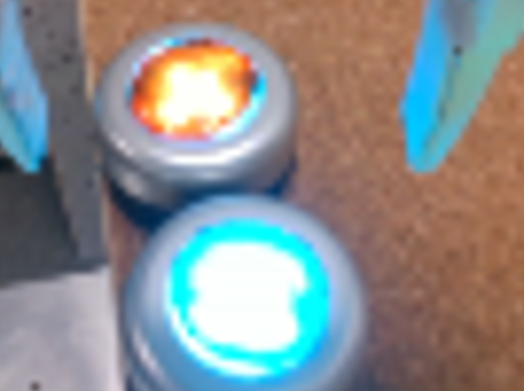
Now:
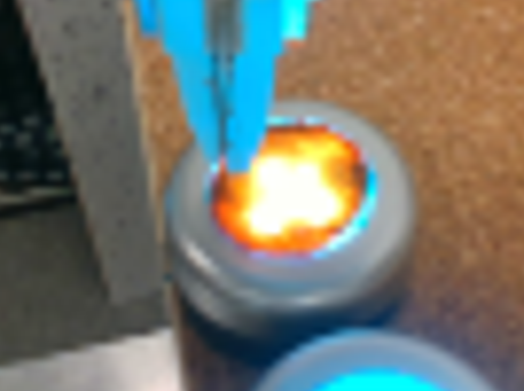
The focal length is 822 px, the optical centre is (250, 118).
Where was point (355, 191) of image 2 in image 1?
[245, 93]
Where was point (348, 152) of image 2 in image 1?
[242, 62]
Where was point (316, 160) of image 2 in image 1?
[216, 68]
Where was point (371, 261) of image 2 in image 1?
[253, 146]
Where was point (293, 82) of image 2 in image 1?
[213, 14]
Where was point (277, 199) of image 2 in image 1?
[182, 97]
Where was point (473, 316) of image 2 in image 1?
[342, 200]
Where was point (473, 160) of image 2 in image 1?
[357, 82]
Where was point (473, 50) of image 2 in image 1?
out of view
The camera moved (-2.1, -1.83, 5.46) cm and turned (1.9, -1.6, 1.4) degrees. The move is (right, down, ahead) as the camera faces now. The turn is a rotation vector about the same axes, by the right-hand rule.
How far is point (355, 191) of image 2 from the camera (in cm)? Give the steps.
In image 1: (245, 93)
Lens distortion: small
Corrected for the turn = (245, 93) rotated by (-1.9, 1.6, -1.4) degrees = (268, 120)
Parallax in x = 268 - 355 = -87 px
Pixels from centre = 268 - 250 = 18 px
Depth = (focal length · move right - pixels from centre · move ahead) / parallax = (822 · (-2.1) - 18 · 5.46) / (-87) = (-1726.2 - 98.28) / (-87) = -1824.48 / (-87) = 21.0 cm
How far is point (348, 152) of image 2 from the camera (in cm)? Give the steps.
In image 1: (242, 62)
Lens distortion: small
Corrected for the turn = (242, 62) rotated by (-1.9, 1.6, -1.4) degrees = (264, 89)
Parallax in x = 264 - 348 = -84 px
Pixels from centre = 264 - 250 = 14 px
Depth = (focal length · move right - pixels from centre · move ahead) / parallax = (822 · (-2.1) - 14 · 5.46) / (-84) = (-1726.2 - 76.44) / (-84) = -1802.64 / (-84) = 21.5 cm
